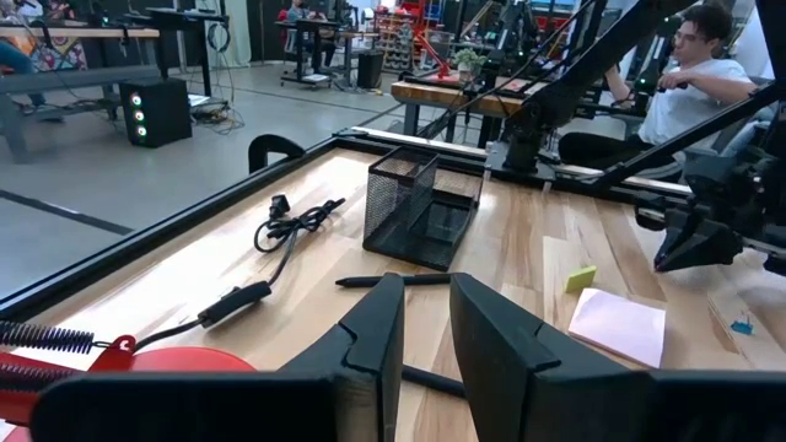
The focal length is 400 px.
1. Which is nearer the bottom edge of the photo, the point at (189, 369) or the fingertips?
The point at (189, 369)
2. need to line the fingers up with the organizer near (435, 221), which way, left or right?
Right
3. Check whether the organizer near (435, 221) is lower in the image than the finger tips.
No
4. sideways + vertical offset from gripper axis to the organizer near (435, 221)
1.6 inches right / 4.8 inches down
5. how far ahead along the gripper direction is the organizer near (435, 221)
Approximately 15.9 inches
